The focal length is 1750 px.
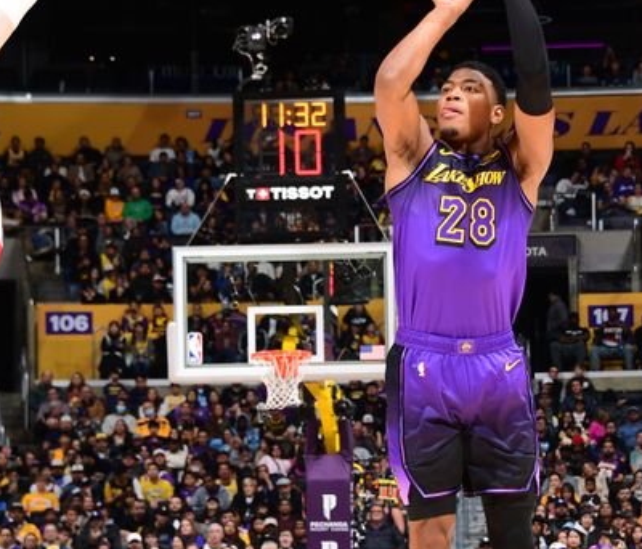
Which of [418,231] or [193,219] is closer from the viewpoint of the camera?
[418,231]

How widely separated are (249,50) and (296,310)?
295cm

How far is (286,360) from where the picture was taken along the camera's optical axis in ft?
51.3

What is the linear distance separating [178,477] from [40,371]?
5583 mm

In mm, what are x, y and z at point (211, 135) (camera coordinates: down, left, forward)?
(-2613, 2072, 32940)

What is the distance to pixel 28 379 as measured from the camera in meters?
27.2

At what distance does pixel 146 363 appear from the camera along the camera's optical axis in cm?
2610

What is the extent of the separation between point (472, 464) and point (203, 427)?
59.1 ft

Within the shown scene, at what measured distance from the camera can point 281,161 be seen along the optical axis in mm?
17099

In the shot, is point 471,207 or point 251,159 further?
point 251,159

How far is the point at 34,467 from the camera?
23.1 meters

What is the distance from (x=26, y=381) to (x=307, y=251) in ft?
39.4

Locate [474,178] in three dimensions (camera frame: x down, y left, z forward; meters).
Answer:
(-0.37, -0.59, 6.75)

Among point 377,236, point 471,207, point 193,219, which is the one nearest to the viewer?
point 471,207

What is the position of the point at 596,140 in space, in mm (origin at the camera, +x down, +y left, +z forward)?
(-2512, -5166, 33167)

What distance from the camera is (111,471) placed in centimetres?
2300

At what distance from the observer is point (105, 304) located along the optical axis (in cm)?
2798

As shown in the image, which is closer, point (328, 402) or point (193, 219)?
point (328, 402)

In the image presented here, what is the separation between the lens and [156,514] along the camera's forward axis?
70.5 feet

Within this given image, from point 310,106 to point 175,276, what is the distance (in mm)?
2261

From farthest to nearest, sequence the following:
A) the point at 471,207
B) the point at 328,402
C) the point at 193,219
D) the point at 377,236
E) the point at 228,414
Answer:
the point at 193,219
the point at 228,414
the point at 377,236
the point at 328,402
the point at 471,207

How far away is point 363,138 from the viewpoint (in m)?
30.5

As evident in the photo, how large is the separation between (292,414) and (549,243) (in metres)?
13.2
